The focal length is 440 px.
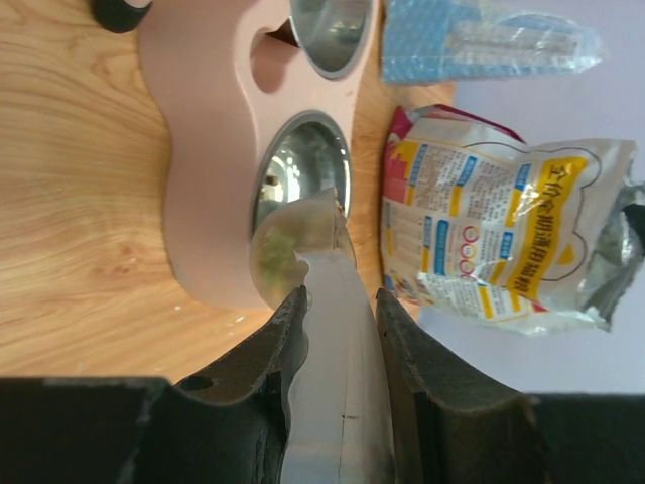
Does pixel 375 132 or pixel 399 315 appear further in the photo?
pixel 375 132

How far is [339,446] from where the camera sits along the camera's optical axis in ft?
0.292

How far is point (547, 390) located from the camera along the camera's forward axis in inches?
33.98

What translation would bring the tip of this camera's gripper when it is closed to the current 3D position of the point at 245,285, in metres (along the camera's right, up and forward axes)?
(-0.054, -0.008, 0.122)

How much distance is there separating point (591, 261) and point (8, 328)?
1.402 feet

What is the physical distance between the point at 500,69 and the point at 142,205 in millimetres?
385

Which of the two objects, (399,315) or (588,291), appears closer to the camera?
(399,315)

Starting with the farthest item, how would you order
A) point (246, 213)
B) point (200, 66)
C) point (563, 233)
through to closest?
point (563, 233), point (246, 213), point (200, 66)

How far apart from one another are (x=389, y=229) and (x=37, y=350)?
0.408 m

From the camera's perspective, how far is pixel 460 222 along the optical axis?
0.457 m

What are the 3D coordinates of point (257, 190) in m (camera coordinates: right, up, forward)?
(-0.036, 0.029, 0.250)

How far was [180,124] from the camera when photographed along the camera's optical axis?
0.249m

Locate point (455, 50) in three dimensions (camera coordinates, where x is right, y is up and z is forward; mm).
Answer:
(141, 203, 454)

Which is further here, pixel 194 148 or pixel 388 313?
pixel 194 148

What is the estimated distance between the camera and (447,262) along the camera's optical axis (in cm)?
47.8

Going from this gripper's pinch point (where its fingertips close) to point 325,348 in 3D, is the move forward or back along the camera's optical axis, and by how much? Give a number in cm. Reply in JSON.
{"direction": "back", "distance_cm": 3.4}

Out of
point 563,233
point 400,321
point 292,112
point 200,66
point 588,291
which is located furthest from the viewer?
point 588,291

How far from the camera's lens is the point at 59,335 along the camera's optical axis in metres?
0.222

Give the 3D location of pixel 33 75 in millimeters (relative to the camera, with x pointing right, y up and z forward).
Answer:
(-121, 70, 190)

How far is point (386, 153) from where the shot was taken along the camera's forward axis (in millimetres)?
536

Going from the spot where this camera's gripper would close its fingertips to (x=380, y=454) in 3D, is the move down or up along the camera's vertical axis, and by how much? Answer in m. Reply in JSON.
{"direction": "down", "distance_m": 0.026}

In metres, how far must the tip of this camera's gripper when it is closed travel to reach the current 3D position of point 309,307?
0.019

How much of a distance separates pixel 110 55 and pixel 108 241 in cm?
9.3

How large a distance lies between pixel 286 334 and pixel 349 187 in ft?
0.874

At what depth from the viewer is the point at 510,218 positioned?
429mm

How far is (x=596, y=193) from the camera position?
15.34 inches

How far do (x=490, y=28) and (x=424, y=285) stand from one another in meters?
0.290
